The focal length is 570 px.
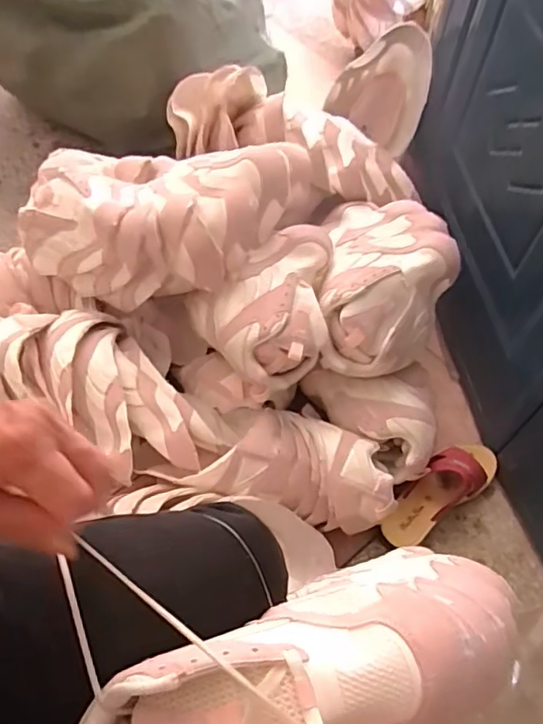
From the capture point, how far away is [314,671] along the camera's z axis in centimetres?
28.3

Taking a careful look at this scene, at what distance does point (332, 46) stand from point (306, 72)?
28.8cm

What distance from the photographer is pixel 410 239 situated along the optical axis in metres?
0.802

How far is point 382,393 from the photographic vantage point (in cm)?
79.2

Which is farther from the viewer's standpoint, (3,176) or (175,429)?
(3,176)

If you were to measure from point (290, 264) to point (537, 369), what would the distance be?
34.9 cm

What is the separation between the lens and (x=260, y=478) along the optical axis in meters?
0.716

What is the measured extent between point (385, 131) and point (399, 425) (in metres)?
0.593

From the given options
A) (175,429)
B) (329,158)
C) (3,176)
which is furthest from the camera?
(3,176)

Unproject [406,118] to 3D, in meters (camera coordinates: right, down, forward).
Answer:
(0.239, -0.420, 1.064)

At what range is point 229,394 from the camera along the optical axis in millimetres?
812

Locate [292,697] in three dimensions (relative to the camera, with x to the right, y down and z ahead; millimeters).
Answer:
(11, 180, 281)

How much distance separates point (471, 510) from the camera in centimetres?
83.9

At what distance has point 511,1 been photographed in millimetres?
755

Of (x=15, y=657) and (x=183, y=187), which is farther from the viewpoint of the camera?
(x=183, y=187)

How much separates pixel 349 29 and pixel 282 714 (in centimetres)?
152.6

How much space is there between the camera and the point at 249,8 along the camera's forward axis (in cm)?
113.0

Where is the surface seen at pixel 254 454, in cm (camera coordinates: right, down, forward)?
(-2.2, 12.1, 70.9)

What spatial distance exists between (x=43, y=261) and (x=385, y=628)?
2.302ft

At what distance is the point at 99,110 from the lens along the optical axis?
1020 mm

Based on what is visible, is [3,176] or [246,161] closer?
[246,161]

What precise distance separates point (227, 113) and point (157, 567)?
0.798 meters

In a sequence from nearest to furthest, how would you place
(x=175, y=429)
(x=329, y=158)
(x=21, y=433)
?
1. (x=21, y=433)
2. (x=175, y=429)
3. (x=329, y=158)
